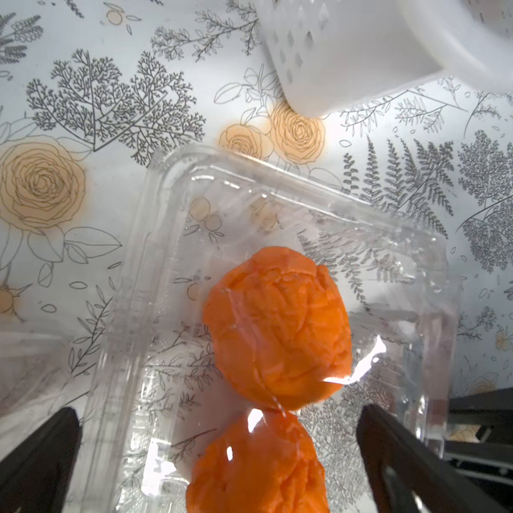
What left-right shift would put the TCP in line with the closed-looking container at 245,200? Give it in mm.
Estimate: 17 mm right.
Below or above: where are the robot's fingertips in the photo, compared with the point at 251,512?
The robot's fingertips appear above the point at 251,512 in the photo.
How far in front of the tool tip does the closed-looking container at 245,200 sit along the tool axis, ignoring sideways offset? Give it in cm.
Roughly 9.8 cm.
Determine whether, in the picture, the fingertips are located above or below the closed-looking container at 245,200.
The fingertips appear below the closed-looking container at 245,200 in the picture.
